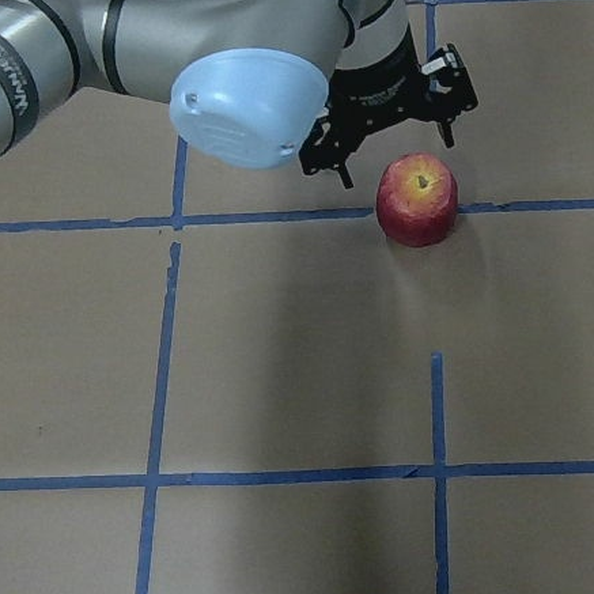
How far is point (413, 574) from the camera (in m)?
0.75
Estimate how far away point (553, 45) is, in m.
0.95
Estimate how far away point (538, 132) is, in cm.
90.9
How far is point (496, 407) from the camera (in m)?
0.80
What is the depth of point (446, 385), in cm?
81.4
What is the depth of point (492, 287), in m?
0.85
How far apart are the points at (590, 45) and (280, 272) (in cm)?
38.0
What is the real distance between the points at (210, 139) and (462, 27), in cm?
49.6
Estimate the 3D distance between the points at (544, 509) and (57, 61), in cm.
50.8
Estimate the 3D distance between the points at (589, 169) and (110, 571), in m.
0.54
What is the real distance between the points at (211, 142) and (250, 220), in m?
0.38
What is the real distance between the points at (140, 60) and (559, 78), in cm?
51.5
